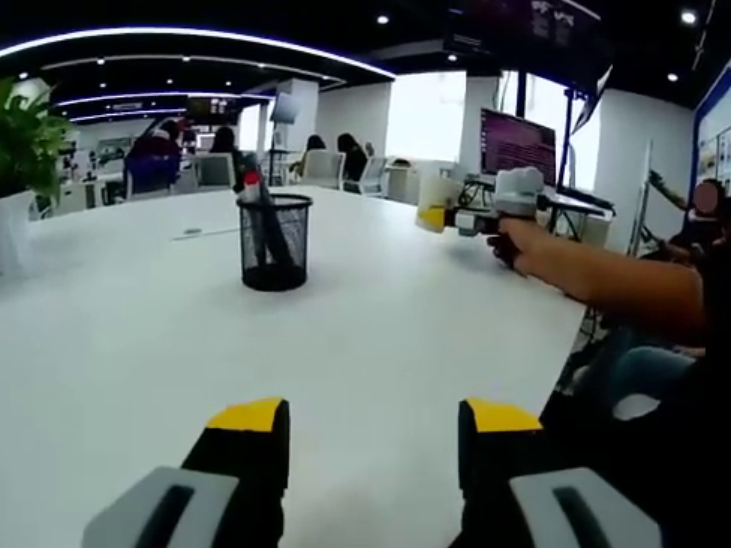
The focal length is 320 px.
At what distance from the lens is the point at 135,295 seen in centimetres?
29.8

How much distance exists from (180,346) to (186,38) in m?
5.34

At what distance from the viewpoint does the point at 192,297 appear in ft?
1.03

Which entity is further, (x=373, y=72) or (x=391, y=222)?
(x=373, y=72)

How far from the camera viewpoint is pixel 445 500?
13.1cm

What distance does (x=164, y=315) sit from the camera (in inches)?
10.71

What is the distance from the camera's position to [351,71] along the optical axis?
532.9 cm

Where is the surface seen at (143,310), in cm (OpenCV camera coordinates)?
(-23.2, 4.0, 27.1)

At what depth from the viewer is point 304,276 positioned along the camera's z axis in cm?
37.7

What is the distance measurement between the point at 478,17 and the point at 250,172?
909 millimetres

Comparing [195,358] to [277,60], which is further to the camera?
[277,60]

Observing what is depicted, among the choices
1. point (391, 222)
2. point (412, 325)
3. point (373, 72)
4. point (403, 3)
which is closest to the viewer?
point (412, 325)

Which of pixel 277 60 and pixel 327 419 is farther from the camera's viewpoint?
pixel 277 60

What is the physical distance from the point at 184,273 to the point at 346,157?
12.796ft

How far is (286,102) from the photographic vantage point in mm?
3329

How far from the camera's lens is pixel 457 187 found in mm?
497

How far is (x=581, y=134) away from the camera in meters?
3.34

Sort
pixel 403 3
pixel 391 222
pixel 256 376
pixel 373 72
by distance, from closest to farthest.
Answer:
1. pixel 256 376
2. pixel 391 222
3. pixel 403 3
4. pixel 373 72

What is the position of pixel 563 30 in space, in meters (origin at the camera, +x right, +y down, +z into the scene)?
(0.678, -0.822, 0.676)

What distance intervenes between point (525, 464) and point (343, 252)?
45.6cm

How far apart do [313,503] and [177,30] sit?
4.58 m

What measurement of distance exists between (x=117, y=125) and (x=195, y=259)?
6.80m

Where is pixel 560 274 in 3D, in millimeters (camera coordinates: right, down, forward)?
(272, 2, 383)
